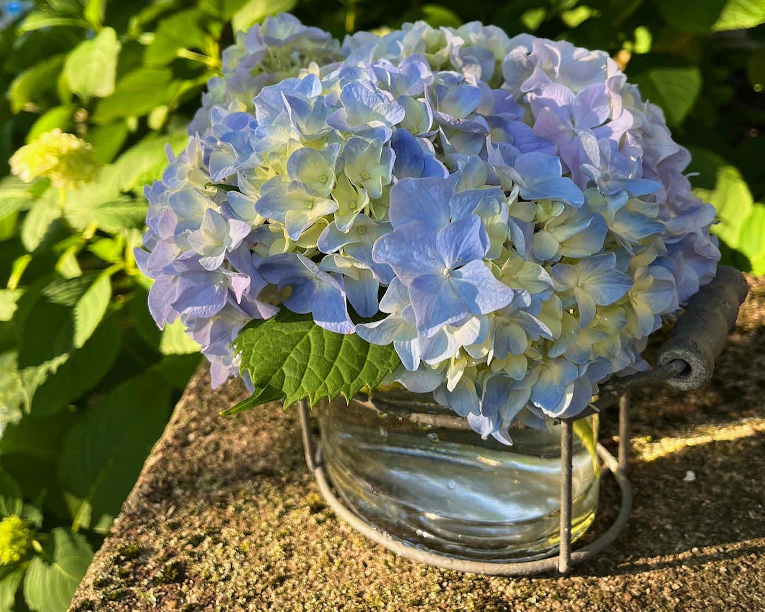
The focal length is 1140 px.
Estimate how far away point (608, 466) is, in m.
0.56
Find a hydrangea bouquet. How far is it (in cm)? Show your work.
Location: (425, 221)
Edges: (150, 207), (715, 239)
Apparent size = sqrt((715 - 150)**2 + (239 - 207)**2) = 566 px
Real size ~ 20.5 cm
Distance = focal length * real size / apparent size = 1140 * 20.5 / 566 = 41.3 cm
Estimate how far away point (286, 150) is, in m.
0.41
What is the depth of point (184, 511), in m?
0.54
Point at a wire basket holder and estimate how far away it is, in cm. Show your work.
Location: (669, 369)
Edges: (397, 553), (746, 296)
Apparent size = sqrt((746 - 397)**2 + (553 - 296)**2) = 433 px
Real size ~ 17.6 cm
Distance = focal length * real size / apparent size = 1140 * 17.6 / 433 = 46.3 cm
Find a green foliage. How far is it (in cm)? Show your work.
Location: (307, 361)
Edges: (242, 358), (399, 364)
Apparent size = sqrt((399 - 242)**2 + (364 - 358)**2) = 157 px
Real size ~ 5.6 cm
Distance = focal length * real size / apparent size = 1140 * 5.6 / 157 = 40.7 cm
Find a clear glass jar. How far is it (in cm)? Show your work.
Location: (454, 477)
Edges: (321, 445), (594, 512)
Apparent size = sqrt((594 - 321)**2 + (512 - 445)**2) = 281 px
Real size ~ 11.9 cm
Distance = focal length * real size / apparent size = 1140 * 11.9 / 281 = 48.3 cm
